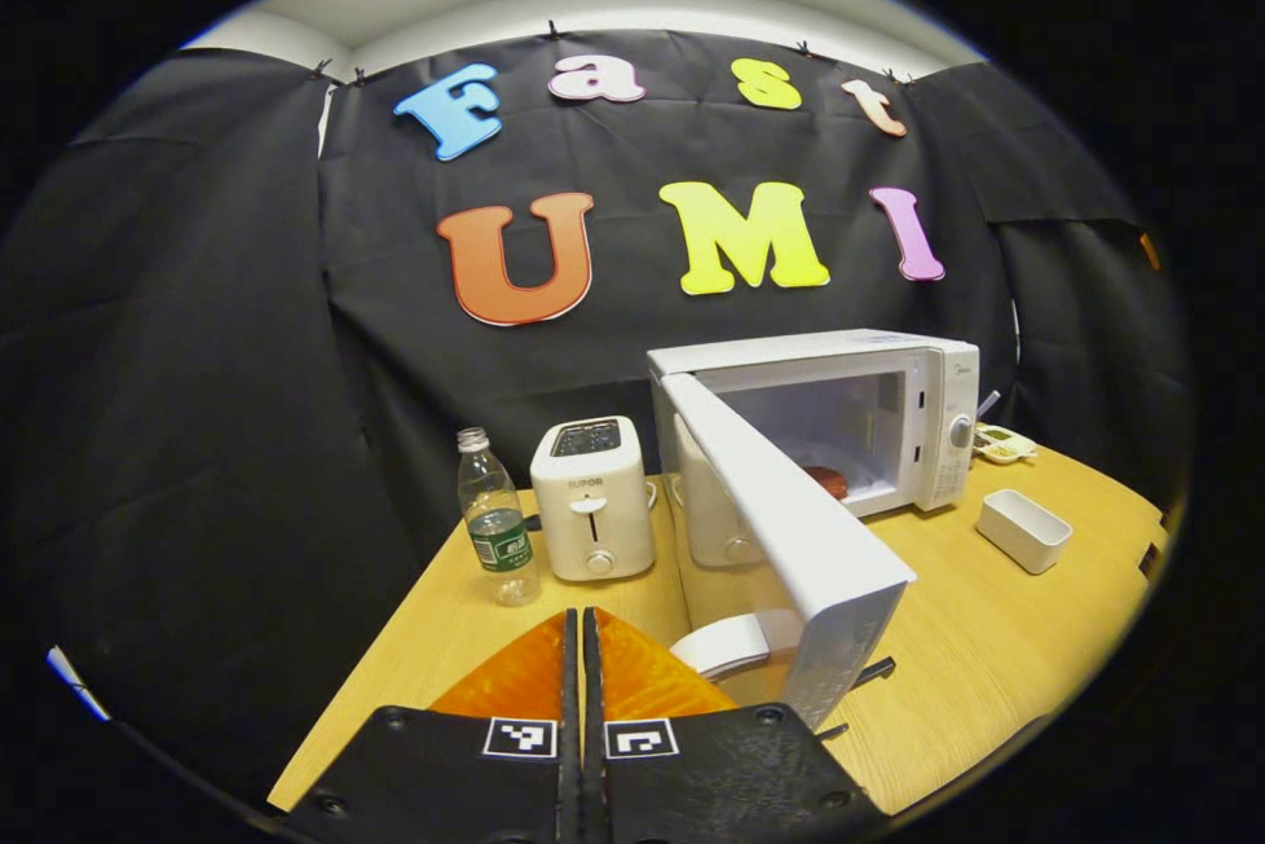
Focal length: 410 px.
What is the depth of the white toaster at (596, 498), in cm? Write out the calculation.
Physical size ≈ 11.0 cm
Edges: (539, 511), (647, 488)
Size in the image = √((647 − 539)² + (511 − 488)²) = 110 px
Depth = focal length × physical size ÷ size in the image = 410 × 11.0 ÷ 110 = 41.0 cm
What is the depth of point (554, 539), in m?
0.415
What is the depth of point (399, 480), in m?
0.764
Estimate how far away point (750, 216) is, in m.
0.697
